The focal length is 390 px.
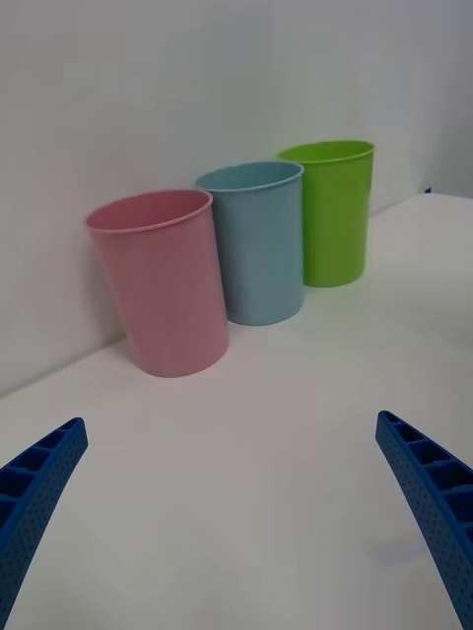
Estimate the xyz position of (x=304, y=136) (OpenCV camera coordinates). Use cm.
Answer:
(13.1, -34.4, 73.2)

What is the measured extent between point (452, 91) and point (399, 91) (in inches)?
9.61

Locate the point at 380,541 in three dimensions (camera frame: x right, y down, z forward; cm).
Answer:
(12.5, 19.4, 33.0)

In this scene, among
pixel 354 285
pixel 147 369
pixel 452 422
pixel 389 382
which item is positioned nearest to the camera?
pixel 452 422

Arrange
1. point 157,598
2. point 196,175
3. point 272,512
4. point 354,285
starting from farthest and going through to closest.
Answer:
point 354,285 > point 196,175 > point 272,512 > point 157,598

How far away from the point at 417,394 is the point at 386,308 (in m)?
0.20

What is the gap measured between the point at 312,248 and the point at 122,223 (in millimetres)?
319

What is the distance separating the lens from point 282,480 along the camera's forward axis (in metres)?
0.40

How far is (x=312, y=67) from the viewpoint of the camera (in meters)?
0.68

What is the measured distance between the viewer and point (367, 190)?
2.092 feet

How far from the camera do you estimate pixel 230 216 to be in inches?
21.05

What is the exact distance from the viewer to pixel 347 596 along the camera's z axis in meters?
0.30

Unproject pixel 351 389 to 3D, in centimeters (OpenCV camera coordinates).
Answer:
(14.7, 9.2, 49.0)

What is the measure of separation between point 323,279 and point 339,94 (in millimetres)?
372

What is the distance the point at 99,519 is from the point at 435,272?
0.66m

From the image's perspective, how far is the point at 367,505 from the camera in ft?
1.18

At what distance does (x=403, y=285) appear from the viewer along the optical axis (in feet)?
2.23

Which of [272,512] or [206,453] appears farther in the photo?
[206,453]

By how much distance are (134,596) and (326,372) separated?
12.98 inches

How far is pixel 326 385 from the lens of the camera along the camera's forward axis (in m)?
0.50

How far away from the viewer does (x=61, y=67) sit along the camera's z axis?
45.8 centimetres

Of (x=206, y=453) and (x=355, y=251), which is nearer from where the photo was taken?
(x=206, y=453)
